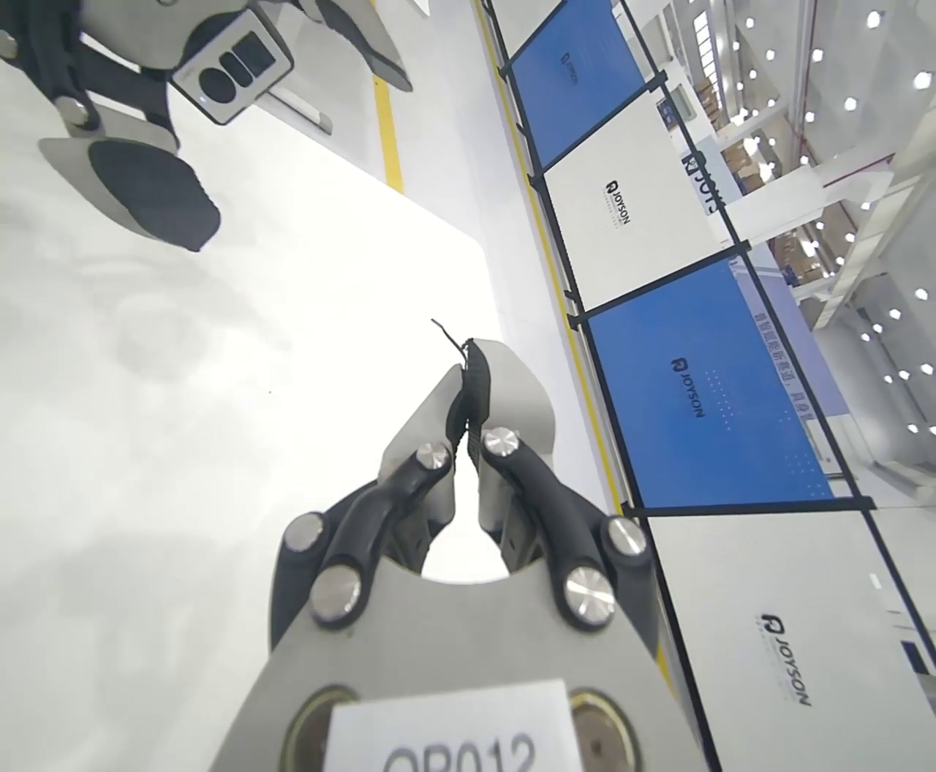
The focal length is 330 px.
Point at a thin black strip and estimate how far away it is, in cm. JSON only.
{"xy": [733, 250], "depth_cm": 161.3}
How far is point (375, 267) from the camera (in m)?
0.401
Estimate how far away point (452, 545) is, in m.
0.371
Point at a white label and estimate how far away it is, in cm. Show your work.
Location: (521, 727)
Edges: (330, 725), (572, 725)
Apparent size = 572 - 330 = 242 px
Actual size ~ 3.2 cm
Distance from the camera = focal length * actual size / apparent size = 330 * 3.2 / 242 = 4.4 cm
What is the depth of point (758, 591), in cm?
125.4
